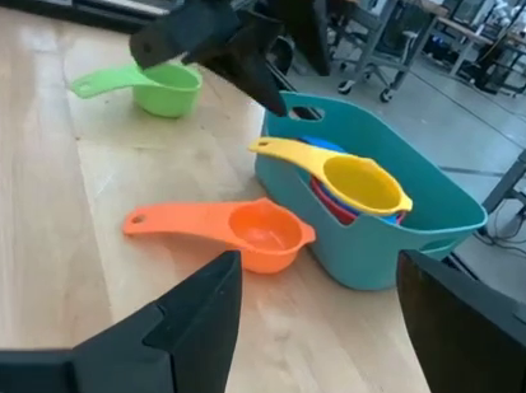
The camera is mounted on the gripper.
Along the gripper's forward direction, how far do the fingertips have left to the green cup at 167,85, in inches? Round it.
roughly 13 in
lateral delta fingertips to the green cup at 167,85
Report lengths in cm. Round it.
12 cm left
